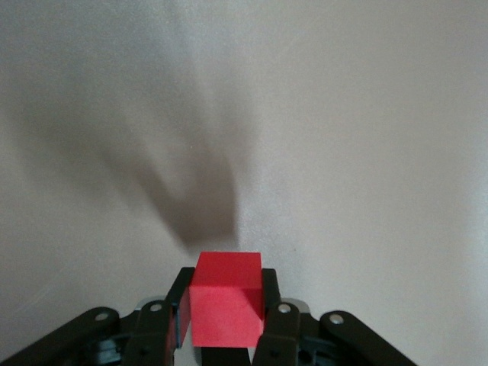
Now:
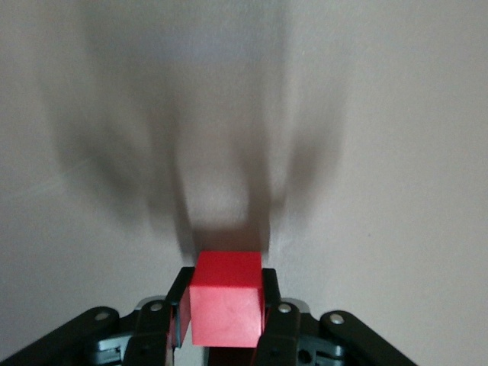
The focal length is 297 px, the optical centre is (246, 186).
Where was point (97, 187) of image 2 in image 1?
[81, 287]
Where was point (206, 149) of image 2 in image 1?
[151, 234]
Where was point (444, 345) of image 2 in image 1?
[390, 312]
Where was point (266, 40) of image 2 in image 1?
[166, 151]
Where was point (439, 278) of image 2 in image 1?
[363, 265]
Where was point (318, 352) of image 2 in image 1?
on the gripper
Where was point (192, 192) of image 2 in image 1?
[153, 267]
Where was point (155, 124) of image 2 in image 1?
[108, 230]
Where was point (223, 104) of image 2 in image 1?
[152, 200]
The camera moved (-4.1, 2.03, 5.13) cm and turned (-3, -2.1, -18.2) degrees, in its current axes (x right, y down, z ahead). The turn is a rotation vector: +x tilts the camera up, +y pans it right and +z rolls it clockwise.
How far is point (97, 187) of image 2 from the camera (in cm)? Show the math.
In image 1: (81, 287)
Lens distortion: small
Without the rotation = (81, 287) rotated by (3, 2.1, 18.2) degrees = (77, 216)
Disparity in y = 216 - 187 = 29 px
Pixels from centre = 216 - 186 = 30 px
Depth = (focal length * move down - pixels from centre * move ahead) / disparity = (297 * 2.03 - 30 * 5.13) / 29 = (602.91 - 153.9) / 29 = 449.01 / 29 = 15.5 cm
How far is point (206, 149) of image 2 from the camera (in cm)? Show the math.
In image 1: (151, 234)
Lens distortion: small
Without the rotation = (151, 234) rotated by (3, 2.1, 18.2) degrees = (155, 188)
Disparity in x = 155 - 206 = -51 px
Pixels from centre = 155 - 246 = -91 px
Depth = (focal length * move right - pixels from centre * move ahead) / disparity = (297 * (-4.1) - (-91) * 5.13) / (-51) = (-1217.7 - (-466.83)) / (-51) = -750.87 / (-51) = 14.7 cm
